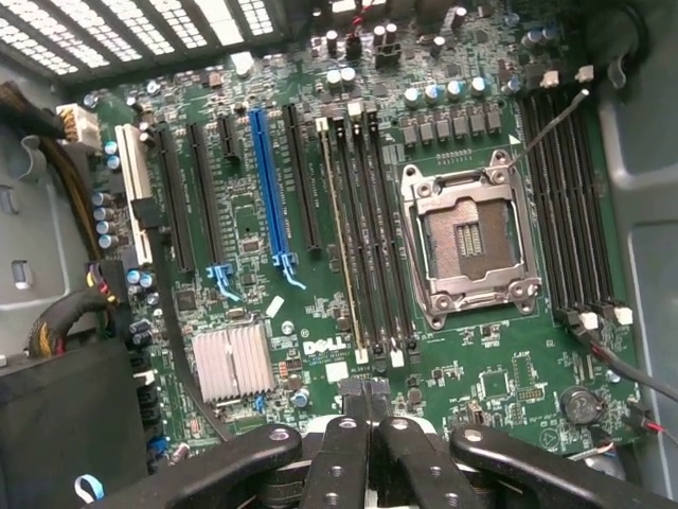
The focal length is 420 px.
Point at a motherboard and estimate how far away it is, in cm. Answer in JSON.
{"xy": [358, 232], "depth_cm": 25.9}
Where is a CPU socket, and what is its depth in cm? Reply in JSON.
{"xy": [469, 246], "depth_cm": 25.8}
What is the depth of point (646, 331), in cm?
24.9
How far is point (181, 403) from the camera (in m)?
0.269
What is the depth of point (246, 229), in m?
0.265
